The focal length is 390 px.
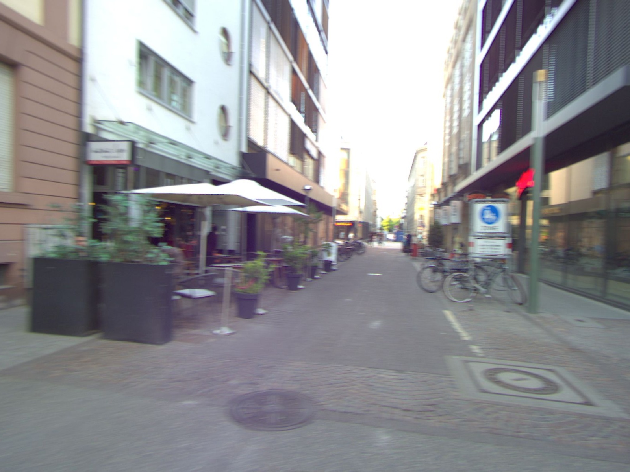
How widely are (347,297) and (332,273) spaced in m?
4.99

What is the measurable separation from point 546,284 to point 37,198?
41.4 feet

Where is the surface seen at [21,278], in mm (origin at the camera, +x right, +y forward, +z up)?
(-5186, 6678, -720)

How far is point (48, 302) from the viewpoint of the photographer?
510cm

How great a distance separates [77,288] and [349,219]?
68.9 metres

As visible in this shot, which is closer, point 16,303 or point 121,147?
point 16,303

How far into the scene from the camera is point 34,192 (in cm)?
693

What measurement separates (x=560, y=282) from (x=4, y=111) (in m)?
13.7

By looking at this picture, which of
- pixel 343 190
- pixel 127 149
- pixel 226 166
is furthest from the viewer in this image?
pixel 343 190

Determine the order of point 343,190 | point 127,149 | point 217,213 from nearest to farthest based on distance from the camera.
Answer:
point 127,149 < point 217,213 < point 343,190

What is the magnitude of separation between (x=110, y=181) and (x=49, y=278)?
5.10m

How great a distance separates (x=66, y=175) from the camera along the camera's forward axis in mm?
7649

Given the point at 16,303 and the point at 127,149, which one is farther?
the point at 127,149

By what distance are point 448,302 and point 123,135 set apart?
8.45 meters

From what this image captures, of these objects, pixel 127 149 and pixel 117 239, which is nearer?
pixel 117 239

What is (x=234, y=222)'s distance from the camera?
16.3m

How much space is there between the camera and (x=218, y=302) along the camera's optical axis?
25.5 feet

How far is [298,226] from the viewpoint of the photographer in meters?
18.6

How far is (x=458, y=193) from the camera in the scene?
26647 mm

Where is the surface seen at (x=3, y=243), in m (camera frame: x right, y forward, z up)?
(-5.23, 6.35, -0.12)

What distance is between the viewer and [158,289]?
4860 millimetres

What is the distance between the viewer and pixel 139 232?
4848mm

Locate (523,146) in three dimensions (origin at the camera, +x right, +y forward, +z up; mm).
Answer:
(6091, 11535, 2507)
